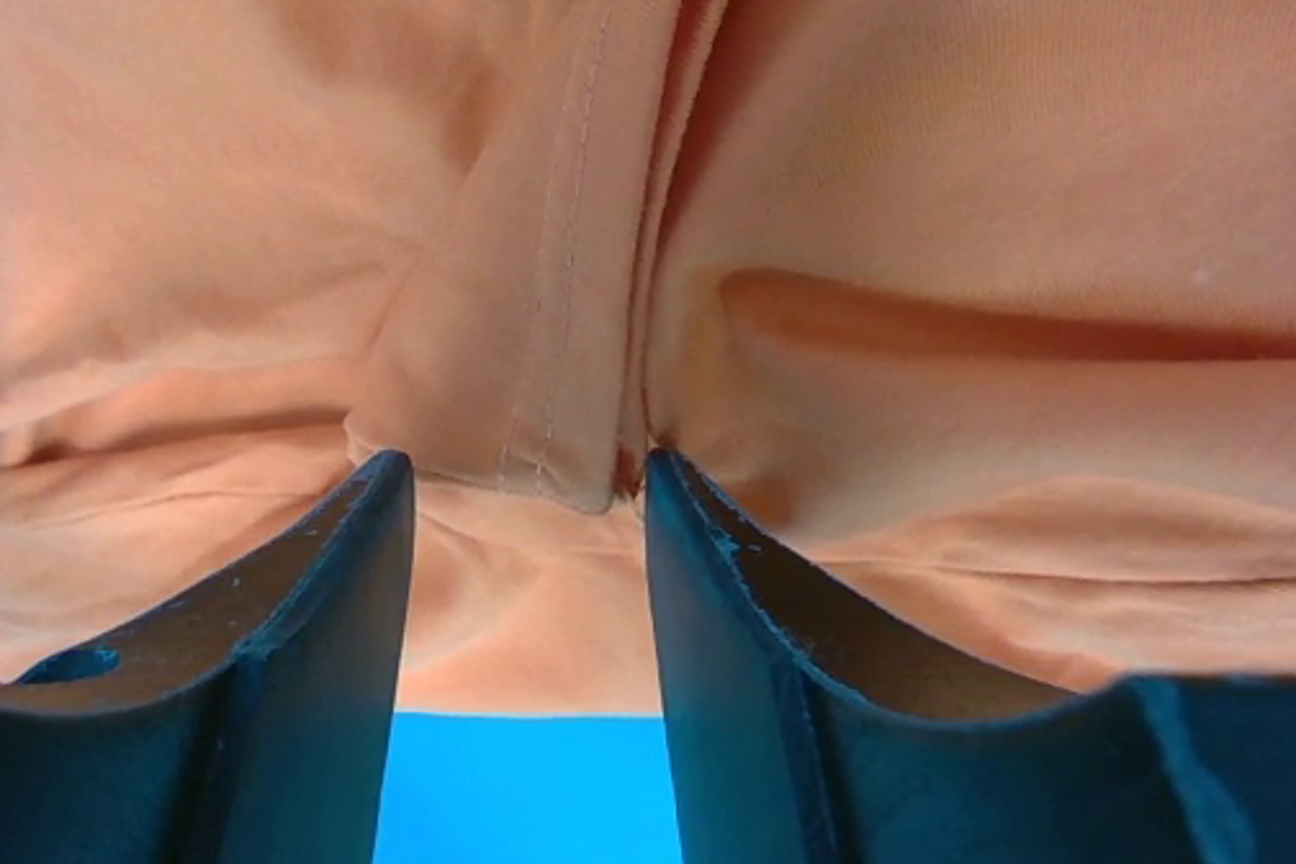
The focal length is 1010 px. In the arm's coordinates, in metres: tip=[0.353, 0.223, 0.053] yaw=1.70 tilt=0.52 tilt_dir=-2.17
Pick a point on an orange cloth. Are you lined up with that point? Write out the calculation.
Orange cloth: pixel (847, 104)
Going straight down, the gripper lands at: (535, 454)
Error right in the picture ≈ 0.037 m
Error up in the picture ≈ 0.057 m
Picture right, in the arm's axes = (cos(yaw), sin(yaw)) = (cos(1.70), sin(1.70)) = (-0.129, 0.992)
Picture up, in the arm's axes = (-sin(yaw), cos(yaw)) = (-0.992, -0.129)
Move = error right × picture right + error up × picture up = 0.037 × (-0.129, 0.992) + 0.057 × (-0.992, -0.129) = (-0.061, 0.029) m
Goal = tip + move = (0.353, 0.223) + (-0.061, 0.029) = (0.292, 0.252) m
Length of the move = √((-0.061)² + 0.029²) = 0.068 m
Lined up (within 0.02 m)? 0.068 ≥ 0.02, so no
